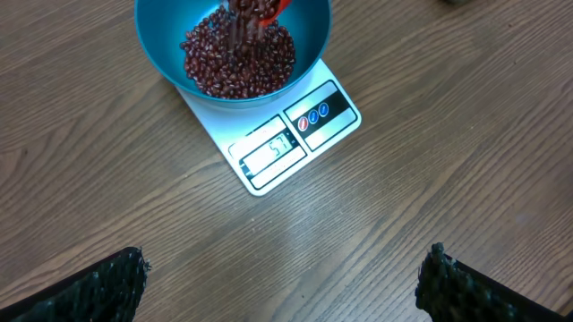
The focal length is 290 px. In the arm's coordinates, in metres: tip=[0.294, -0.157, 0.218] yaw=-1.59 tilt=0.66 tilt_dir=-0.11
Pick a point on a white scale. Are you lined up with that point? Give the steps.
White scale: pixel (271, 137)
Spot straight below the gripper: (271, 234)
Gap right in the picture ≈ -0.002 m
Gap up in the picture ≈ 0.103 m
Picture right, in the arm's axes = (cos(yaw), sin(yaw)) = (cos(-1.59), sin(-1.59)) = (-0.019, -1.000)
Picture up, in the arm's axes = (-sin(yaw), cos(yaw)) = (1.000, -0.019)
Move = gap right × picture right + gap up × picture up = -0.002 × (-0.019, -1.000) + 0.103 × (1.000, -0.019) = (0.103, 0.000) m
Goal = tip + move = (0.294, -0.157) + (0.103, 0.000) = (0.397, -0.157) m
Distance to move = √(0.103² + 0.000²) = 0.103 m
Lined up (within 0.02 m)? 0.103 ≥ 0.02, so no
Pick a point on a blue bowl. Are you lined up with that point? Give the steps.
Blue bowl: pixel (166, 17)
Spot straight below the gripper: (271, 234)
Gap right in the picture ≈ -0.107 m
Gap up in the picture ≈ 0.205 m
Picture right, in the arm's axes = (cos(yaw), sin(yaw)) = (cos(-1.59), sin(-1.59)) = (-0.019, -1.000)
Picture up, in the arm's axes = (-sin(yaw), cos(yaw)) = (1.000, -0.019)
Move = gap right × picture right + gap up × picture up = -0.107 × (-0.019, -1.000) + 0.205 × (1.000, -0.019) = (0.207, 0.103) m
Goal = tip + move = (0.294, -0.157) + (0.207, 0.103) = (0.501, -0.054) m
Distance to move = √(0.207² + 0.103²) = 0.231 m
Lined up (within 0.02 m)? 0.231 ≥ 0.02, so no
